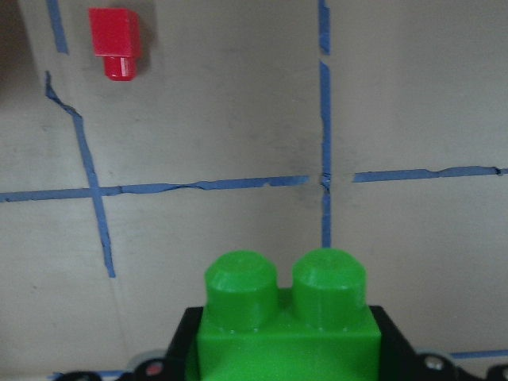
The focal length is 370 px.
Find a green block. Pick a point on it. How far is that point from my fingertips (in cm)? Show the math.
Where the fingertips would meet: pixel (283, 326), depth ≈ 16.0 cm
Green block: pixel (309, 331), depth ≈ 12.1 cm
Ahead = object depth - fingertip depth = 12.1 - 16.0 = -3.9 cm
Right of the fingertips ≈ 0.6 cm
Down from the fingertips ≈ -1.3 cm
Distance = √(ahead² + right² + down²) = √((-3.9)² + 0.6² + (-1.3)²) = 4.2 cm
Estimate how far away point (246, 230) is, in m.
0.388
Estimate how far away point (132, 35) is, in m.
0.314
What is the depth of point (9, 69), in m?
0.333
